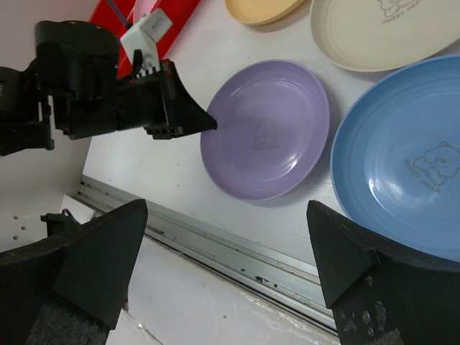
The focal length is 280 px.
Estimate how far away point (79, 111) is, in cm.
29.1
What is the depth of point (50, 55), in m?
0.24
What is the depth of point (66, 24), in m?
0.26
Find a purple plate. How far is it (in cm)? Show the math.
Pixel: (270, 109)
Endpoints: (248, 200), (283, 60)
Apparent size = sqrt((283 - 248)^2 + (200 - 60)^2) = 144 px
Actual size ≈ 20.2 cm
Distance = focal length * actual size / apparent size = 280 * 20.2 / 144 = 39.3 cm
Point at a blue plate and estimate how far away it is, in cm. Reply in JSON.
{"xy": [395, 159], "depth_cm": 29.7}
